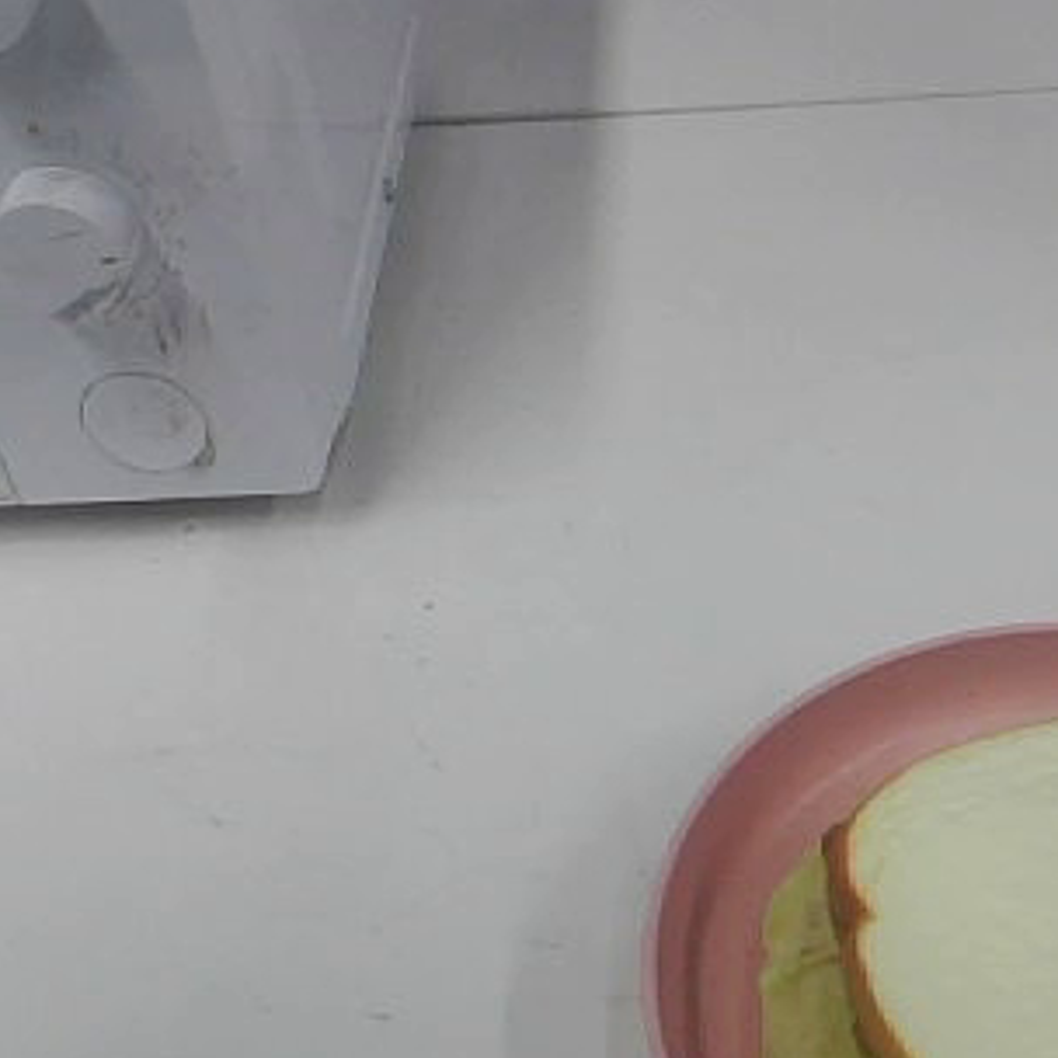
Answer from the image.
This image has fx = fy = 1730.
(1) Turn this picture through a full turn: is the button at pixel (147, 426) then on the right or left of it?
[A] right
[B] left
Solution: B
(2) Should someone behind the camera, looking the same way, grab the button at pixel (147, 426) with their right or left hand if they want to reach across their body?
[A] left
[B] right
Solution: B
